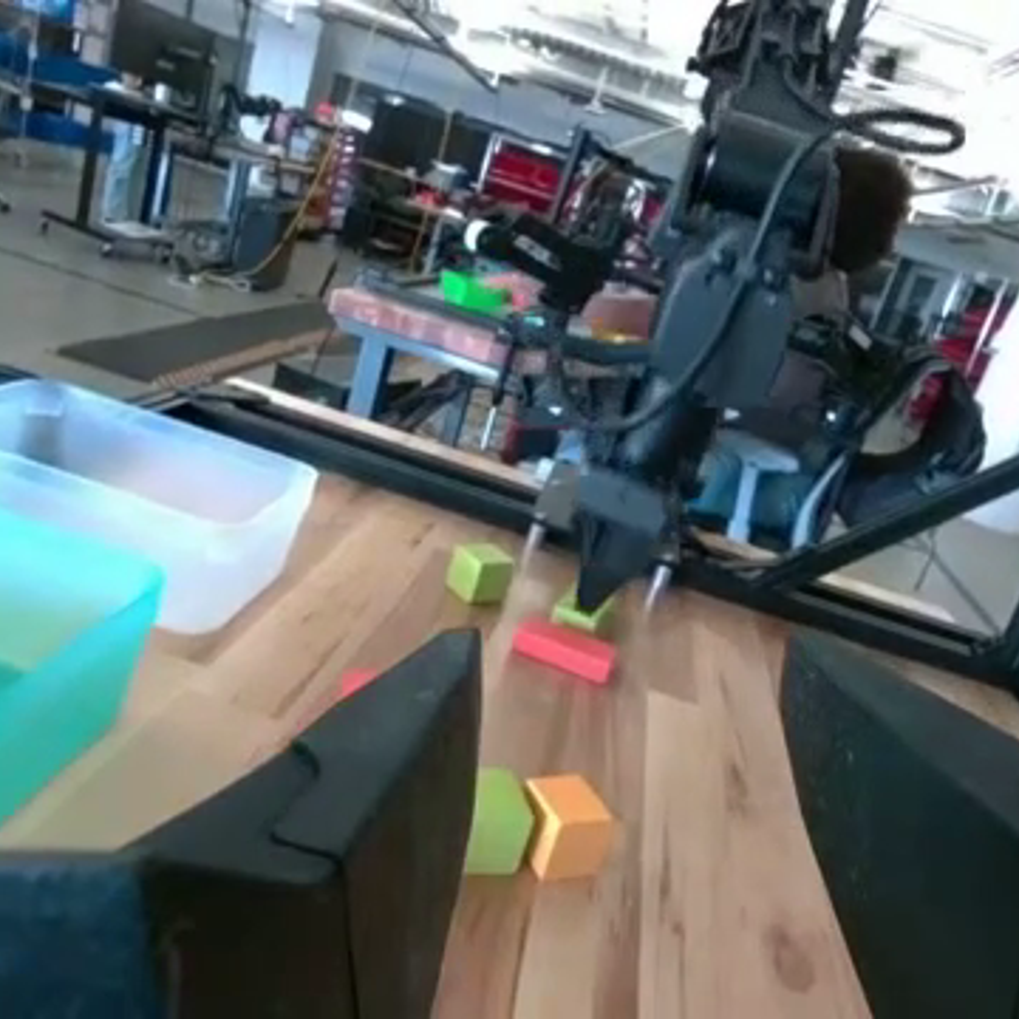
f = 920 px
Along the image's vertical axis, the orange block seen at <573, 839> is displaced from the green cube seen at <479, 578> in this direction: down.
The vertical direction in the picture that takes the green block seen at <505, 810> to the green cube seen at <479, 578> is up.
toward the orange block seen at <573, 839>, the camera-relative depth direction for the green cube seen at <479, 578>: closer
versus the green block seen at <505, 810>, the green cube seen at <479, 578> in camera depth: farther
